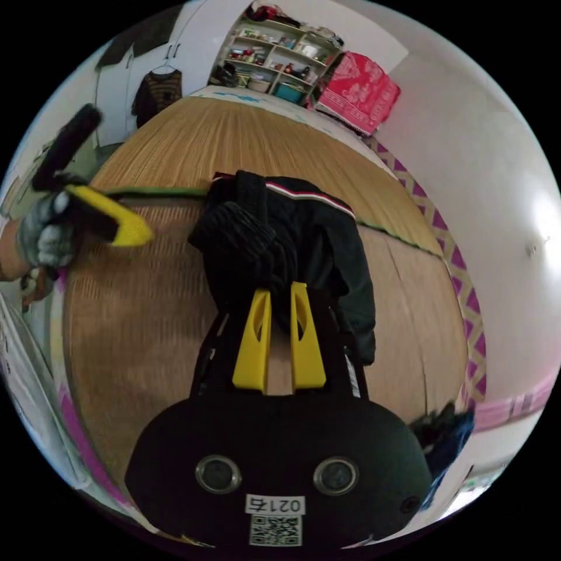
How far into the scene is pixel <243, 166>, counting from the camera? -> Around 0.367 m.
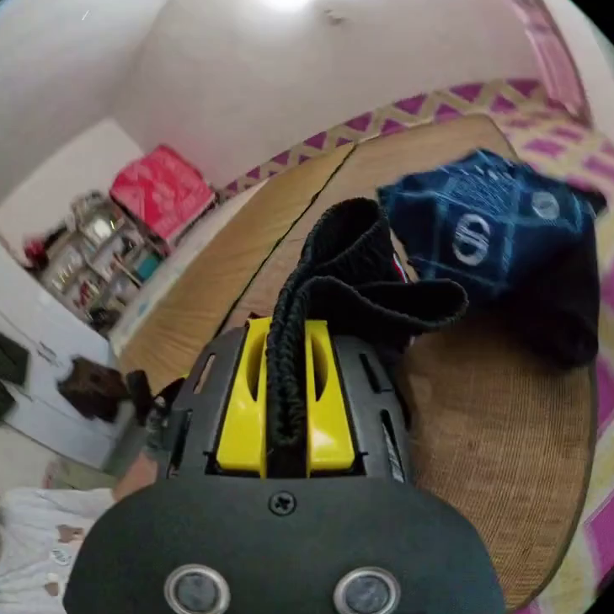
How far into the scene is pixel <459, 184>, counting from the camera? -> Around 0.335 m.
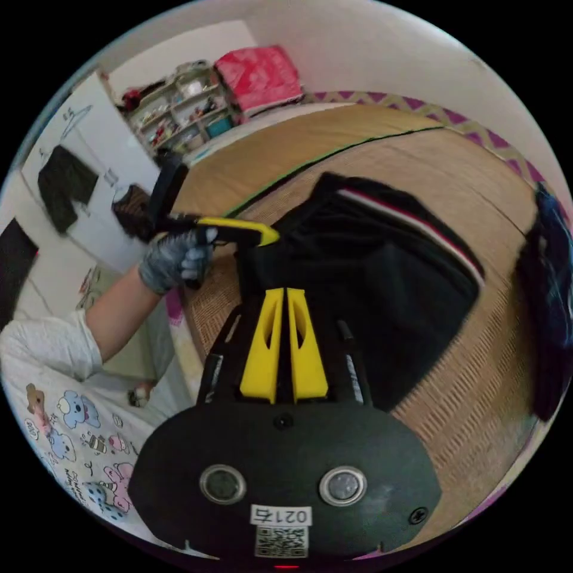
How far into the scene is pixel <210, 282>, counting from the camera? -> Around 0.323 m.
